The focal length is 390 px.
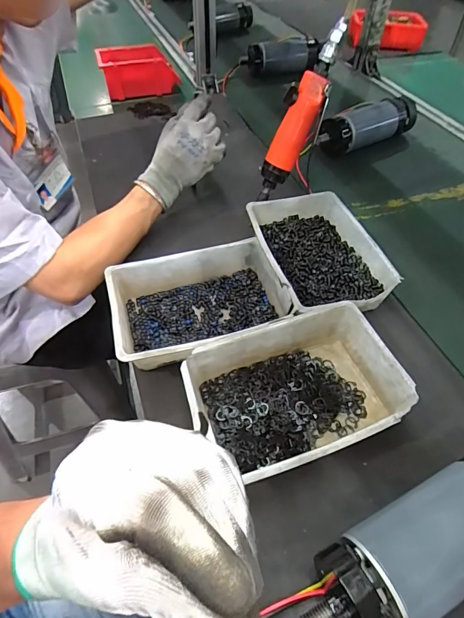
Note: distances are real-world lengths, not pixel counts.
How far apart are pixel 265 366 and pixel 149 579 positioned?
0.289 metres

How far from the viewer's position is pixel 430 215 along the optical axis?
672 millimetres

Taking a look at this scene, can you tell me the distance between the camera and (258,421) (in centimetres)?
39.7

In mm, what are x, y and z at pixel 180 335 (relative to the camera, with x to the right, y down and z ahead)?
(-63, 32, 475)

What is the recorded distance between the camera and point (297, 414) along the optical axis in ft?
1.317

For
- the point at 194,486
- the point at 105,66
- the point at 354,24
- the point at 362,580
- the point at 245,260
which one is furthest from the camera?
the point at 354,24

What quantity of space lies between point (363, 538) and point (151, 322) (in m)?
0.318

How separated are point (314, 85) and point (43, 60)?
0.460m

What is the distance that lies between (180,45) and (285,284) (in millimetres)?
1134

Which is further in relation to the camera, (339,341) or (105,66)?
(105,66)

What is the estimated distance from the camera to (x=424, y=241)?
0.637m

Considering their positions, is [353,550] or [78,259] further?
[78,259]

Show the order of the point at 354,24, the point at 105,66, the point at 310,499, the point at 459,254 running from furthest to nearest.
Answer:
the point at 354,24 > the point at 105,66 > the point at 459,254 > the point at 310,499

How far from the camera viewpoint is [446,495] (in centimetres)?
30.2

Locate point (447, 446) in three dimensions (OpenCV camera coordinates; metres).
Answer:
(0.215, 0.137, 0.389)

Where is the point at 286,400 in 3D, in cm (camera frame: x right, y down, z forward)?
(5.7, 9.7, 41.0)

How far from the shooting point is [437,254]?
2.050 feet

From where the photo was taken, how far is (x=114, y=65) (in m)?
0.910

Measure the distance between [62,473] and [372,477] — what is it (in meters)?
0.301

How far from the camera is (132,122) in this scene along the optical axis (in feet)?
2.907

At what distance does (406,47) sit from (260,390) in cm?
128.7

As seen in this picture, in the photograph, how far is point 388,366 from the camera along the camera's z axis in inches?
15.59

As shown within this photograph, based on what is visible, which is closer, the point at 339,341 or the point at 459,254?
the point at 339,341
